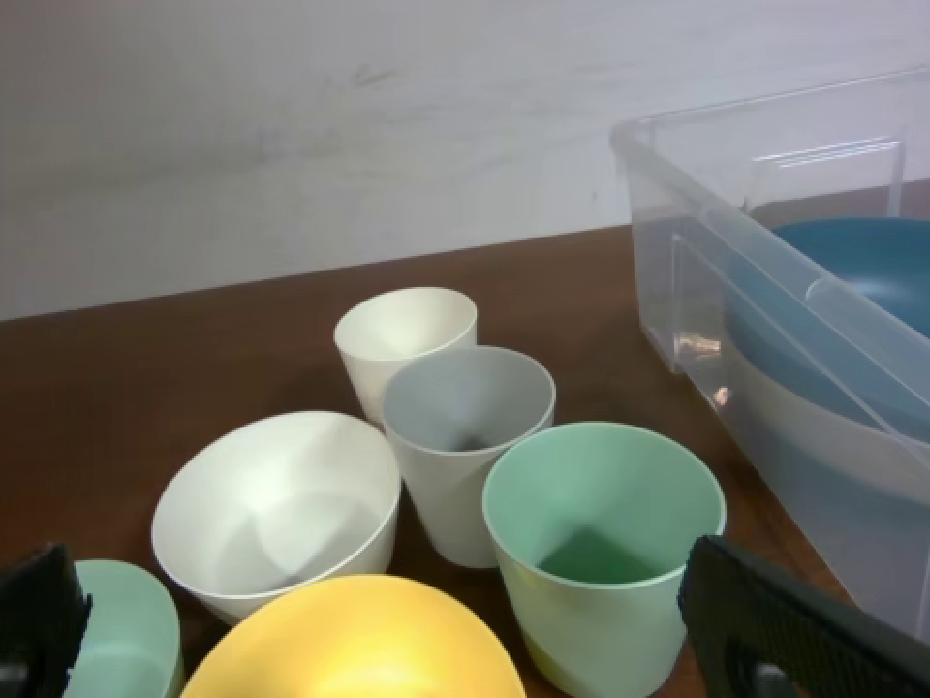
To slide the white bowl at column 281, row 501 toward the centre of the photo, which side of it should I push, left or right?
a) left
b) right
a)

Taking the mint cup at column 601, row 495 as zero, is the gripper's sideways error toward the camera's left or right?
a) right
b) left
b)

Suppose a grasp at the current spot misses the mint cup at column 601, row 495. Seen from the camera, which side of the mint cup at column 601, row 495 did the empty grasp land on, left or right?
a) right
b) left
b)

